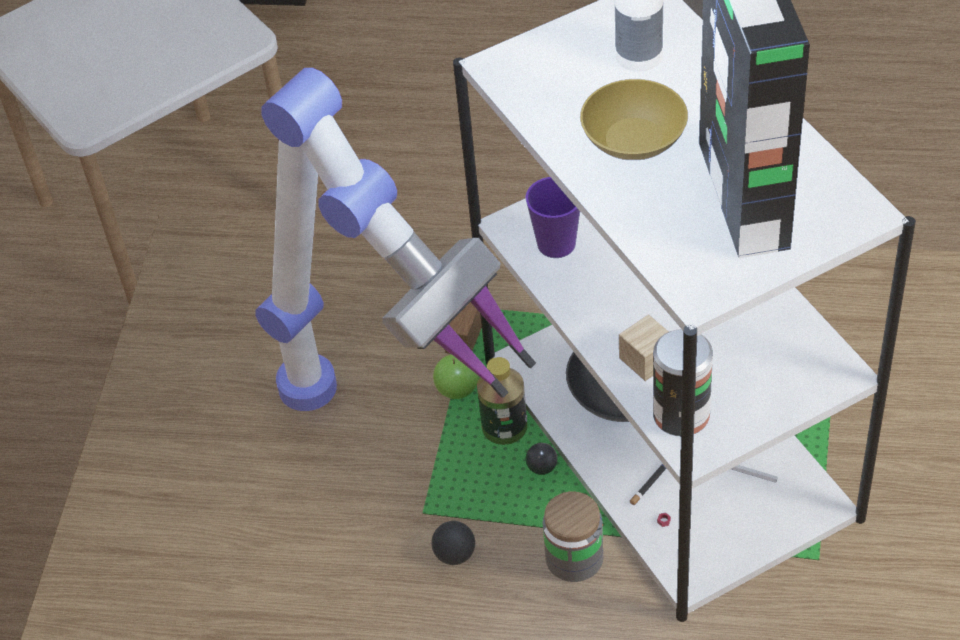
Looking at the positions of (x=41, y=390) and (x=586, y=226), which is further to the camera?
(x=41, y=390)

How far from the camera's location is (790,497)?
2.333 m

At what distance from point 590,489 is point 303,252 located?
492mm

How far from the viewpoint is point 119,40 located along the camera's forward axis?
3297 mm

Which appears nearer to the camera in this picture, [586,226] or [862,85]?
[586,226]

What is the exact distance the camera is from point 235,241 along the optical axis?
271.9cm

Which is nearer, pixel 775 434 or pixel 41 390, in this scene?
pixel 775 434

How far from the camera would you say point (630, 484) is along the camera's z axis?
2.364 m

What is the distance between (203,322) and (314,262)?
0.621ft

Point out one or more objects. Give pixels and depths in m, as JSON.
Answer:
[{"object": "box", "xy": [753, 117], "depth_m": 1.722}, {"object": "bowl", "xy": [634, 118], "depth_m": 2.015}]

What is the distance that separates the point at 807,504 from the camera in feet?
7.626

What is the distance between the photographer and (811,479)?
2.349m

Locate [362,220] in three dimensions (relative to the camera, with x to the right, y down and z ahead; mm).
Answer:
(-132, -112, 2032)

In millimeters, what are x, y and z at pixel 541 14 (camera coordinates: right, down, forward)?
(135, -671, 3961)

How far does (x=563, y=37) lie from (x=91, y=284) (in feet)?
5.521

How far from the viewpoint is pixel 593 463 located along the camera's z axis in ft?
7.839

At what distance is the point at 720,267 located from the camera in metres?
1.870

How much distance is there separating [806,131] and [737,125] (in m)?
0.245
